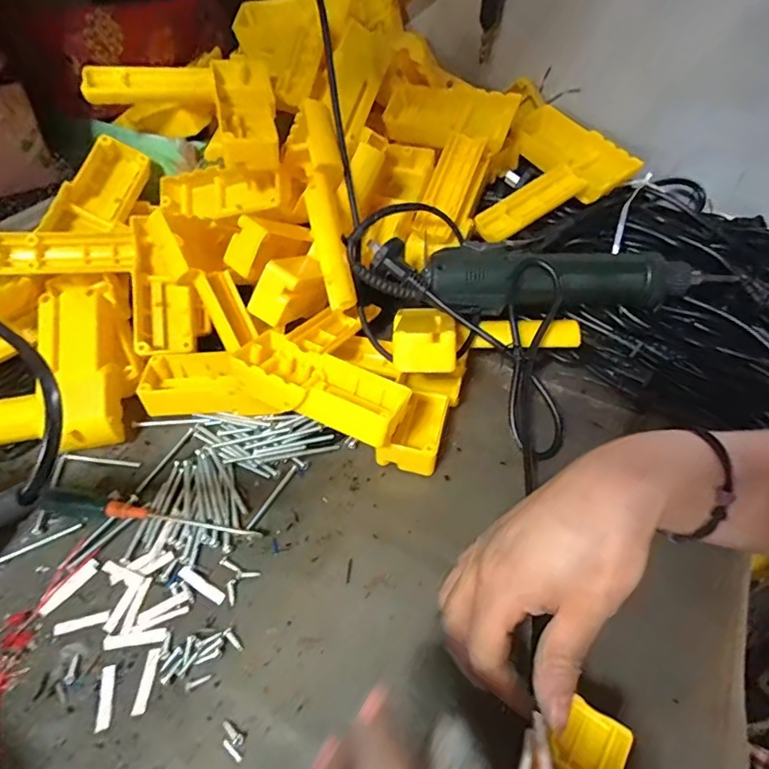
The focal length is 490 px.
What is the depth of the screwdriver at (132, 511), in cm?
31.7
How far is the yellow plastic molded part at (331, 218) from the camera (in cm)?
37.5
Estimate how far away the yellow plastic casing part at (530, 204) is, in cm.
42.4
